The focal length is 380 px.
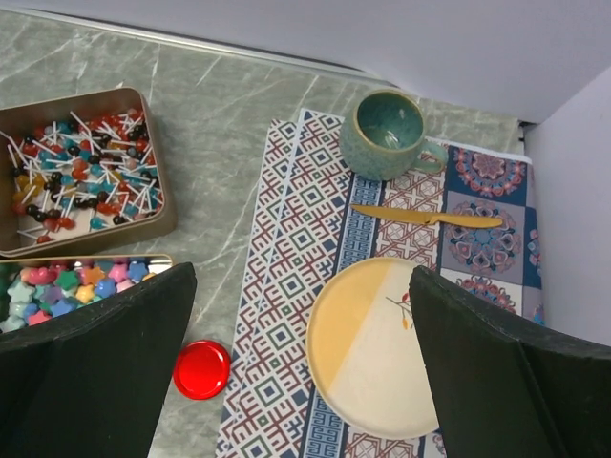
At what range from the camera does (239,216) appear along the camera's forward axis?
0.489 metres

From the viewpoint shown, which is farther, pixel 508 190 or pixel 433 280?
pixel 508 190

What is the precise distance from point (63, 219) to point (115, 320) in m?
0.437

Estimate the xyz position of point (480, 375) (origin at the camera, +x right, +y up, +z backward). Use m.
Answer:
(0.038, -0.034, -0.085)

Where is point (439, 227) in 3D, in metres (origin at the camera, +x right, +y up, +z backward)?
(0.174, 0.000, -0.515)

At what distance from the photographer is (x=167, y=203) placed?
1.407ft

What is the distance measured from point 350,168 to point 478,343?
17.35 inches

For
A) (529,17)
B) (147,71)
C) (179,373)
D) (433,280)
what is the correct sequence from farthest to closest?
(147,71), (529,17), (179,373), (433,280)

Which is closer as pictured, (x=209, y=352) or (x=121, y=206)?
(x=209, y=352)

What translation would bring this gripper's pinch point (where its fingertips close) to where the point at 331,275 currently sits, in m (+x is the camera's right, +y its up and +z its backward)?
(0.029, -0.042, -0.328)

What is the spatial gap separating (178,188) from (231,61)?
220 mm

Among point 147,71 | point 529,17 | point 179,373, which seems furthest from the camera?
point 147,71

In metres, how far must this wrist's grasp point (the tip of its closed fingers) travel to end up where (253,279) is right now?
0.326

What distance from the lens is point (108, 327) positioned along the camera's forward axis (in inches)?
3.55

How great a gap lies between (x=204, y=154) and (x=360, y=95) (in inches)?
9.81

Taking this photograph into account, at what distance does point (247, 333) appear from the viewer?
0.444 m

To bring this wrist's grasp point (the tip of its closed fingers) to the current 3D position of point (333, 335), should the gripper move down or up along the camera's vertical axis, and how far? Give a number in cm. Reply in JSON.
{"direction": "down", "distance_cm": 11.0}

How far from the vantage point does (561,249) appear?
0.500 meters

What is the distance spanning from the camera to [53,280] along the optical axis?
420 mm

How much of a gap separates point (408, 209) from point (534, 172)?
23.8 cm

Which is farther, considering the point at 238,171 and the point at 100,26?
the point at 100,26

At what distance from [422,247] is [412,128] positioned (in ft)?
0.526

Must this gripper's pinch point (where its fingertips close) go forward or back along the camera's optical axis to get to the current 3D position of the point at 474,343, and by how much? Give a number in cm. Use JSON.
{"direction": "back", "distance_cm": 6.1}

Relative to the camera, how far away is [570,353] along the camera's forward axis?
0.210 ft

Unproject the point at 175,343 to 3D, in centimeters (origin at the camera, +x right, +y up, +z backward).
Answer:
(-4.8, -4.1, -13.1)

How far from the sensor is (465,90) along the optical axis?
1.872ft

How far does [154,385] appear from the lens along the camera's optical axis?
11.5 centimetres
